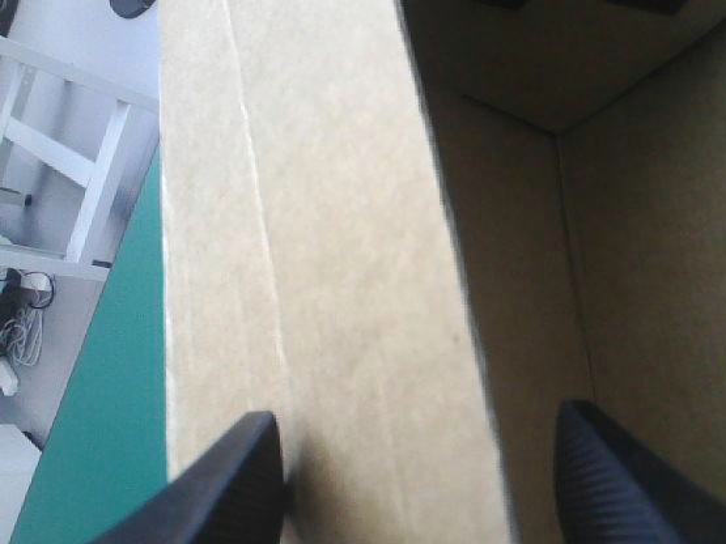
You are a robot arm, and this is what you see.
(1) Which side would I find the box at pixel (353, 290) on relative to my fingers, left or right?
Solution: left
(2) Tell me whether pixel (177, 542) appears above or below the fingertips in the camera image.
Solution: below
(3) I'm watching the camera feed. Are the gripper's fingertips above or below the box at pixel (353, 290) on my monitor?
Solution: below
